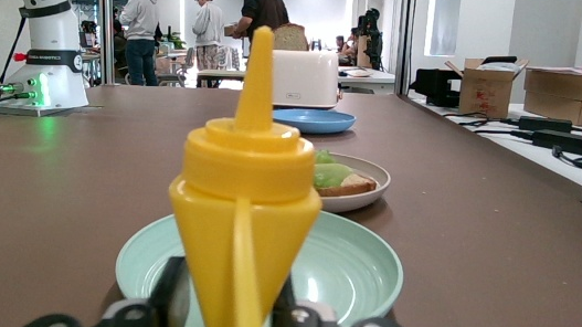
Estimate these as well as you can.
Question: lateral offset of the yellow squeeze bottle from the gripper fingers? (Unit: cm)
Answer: Roughly 0.7 cm right.

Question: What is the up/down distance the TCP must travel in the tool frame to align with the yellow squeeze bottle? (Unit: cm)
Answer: Estimate: 4.9 cm up.

